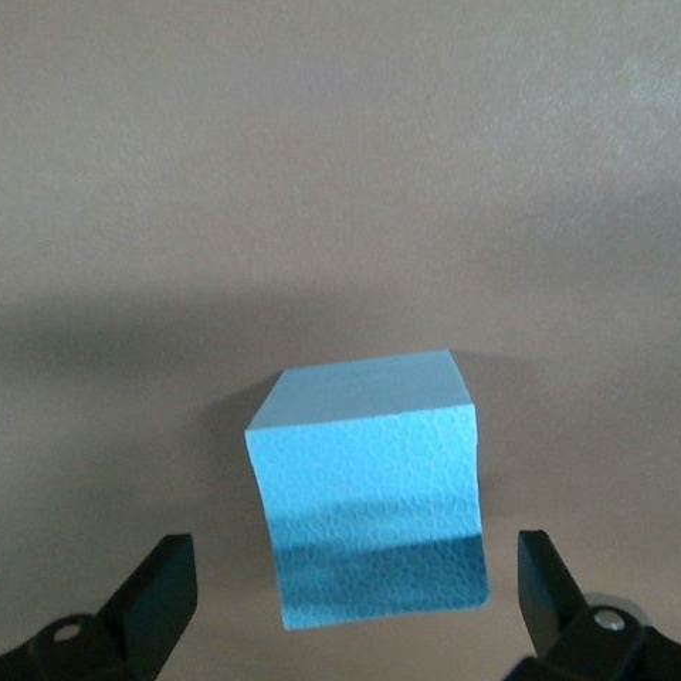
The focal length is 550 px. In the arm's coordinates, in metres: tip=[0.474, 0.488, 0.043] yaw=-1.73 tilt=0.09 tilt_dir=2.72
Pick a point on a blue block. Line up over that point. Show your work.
Blue block: at (368, 490)
Spot straight below the gripper: (357, 542)
Gap right in the image ≈ 0.005 m
Gap up in the image ≈ 0.028 m
Image right, in the arm's axes = (cos(yaw), sin(yaw)) = (cos(-1.73), sin(-1.73)) = (-0.159, -0.987)
Image up, in the arm's axes = (-sin(yaw), cos(yaw)) = (0.987, -0.159)
Move = gap right × image right + gap up × image up = 0.005 × (-0.159, -0.987) + 0.028 × (0.987, -0.159) = (0.027, -0.009) m
Target = tip + move = (0.474, 0.488) + (0.027, -0.009) = (0.501, 0.479) m
Distance to move = √(0.027² + (-0.009)²) = 0.028 m
Lined up before moving (within 0.02 m)? 0.028 ≥ 0.02, so no
